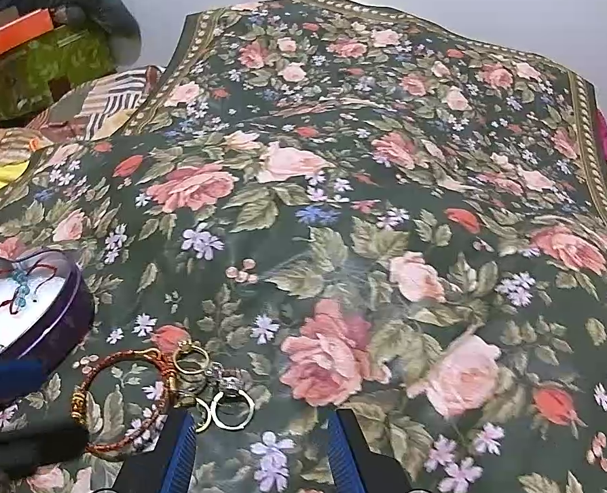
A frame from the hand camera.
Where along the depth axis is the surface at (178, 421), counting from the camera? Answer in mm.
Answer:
104 millimetres
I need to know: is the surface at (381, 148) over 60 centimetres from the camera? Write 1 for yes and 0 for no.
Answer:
0
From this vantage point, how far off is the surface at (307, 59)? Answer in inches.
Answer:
26.2 inches
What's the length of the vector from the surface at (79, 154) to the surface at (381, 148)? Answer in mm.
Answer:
301 millimetres
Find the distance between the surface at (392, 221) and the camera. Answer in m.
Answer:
0.246 metres
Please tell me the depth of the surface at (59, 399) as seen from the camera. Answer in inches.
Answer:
7.5 inches
